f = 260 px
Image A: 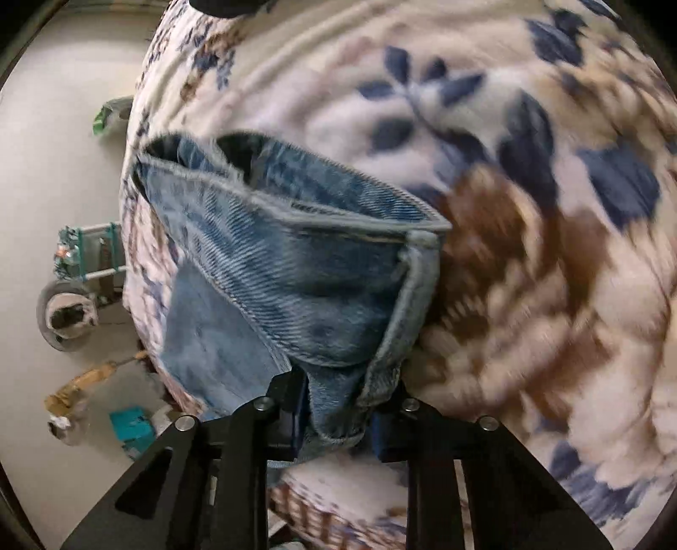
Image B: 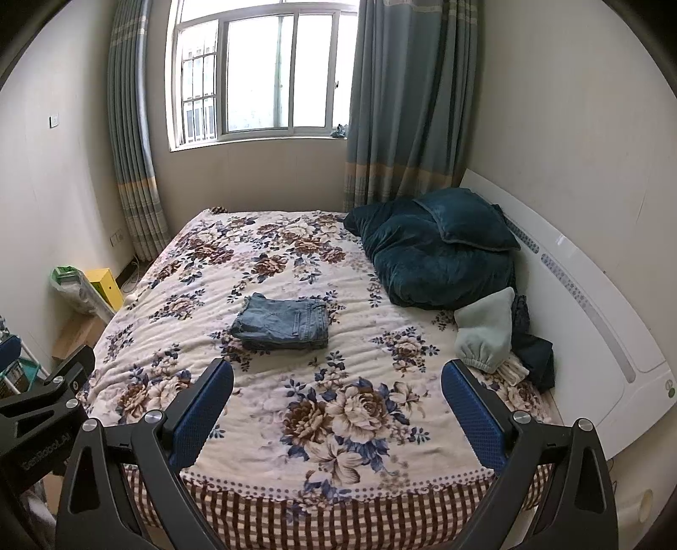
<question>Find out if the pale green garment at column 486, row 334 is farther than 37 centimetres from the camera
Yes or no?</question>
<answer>Yes</answer>
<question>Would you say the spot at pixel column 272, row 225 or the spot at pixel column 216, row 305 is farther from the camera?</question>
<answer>The spot at pixel column 272, row 225</answer>
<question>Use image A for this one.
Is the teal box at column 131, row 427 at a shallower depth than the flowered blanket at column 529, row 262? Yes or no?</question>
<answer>No</answer>
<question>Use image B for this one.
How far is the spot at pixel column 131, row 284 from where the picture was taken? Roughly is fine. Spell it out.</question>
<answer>One hundred eighty-eight centimetres</answer>
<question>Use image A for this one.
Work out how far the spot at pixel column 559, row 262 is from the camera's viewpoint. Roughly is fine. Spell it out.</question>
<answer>Eight centimetres</answer>
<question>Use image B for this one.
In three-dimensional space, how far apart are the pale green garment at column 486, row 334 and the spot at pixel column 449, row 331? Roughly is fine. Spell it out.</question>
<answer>Seventeen centimetres</answer>
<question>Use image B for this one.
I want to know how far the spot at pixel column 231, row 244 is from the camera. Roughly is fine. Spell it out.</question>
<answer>One hundred forty-six centimetres</answer>
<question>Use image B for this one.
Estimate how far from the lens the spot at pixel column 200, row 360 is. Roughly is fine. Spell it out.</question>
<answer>Eighty-four centimetres</answer>
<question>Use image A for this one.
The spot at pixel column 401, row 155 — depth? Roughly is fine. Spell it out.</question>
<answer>Eleven centimetres</answer>
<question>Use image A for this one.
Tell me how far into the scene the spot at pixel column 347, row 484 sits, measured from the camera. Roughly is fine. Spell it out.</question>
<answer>Eighteen centimetres</answer>
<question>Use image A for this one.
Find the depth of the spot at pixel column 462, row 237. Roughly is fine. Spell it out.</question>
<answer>Ten centimetres</answer>
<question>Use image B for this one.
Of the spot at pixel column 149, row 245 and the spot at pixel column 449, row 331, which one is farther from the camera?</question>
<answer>The spot at pixel column 149, row 245</answer>
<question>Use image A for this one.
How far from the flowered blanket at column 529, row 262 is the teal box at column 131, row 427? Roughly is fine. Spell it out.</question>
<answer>Two hundred thirty-one centimetres</answer>
